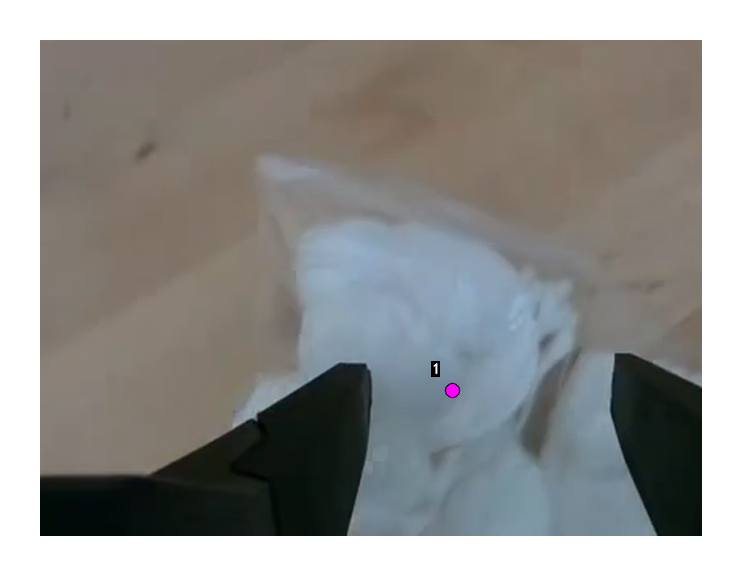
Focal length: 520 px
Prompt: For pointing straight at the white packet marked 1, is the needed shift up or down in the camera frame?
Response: down

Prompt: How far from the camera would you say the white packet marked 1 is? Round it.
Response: 5 inches

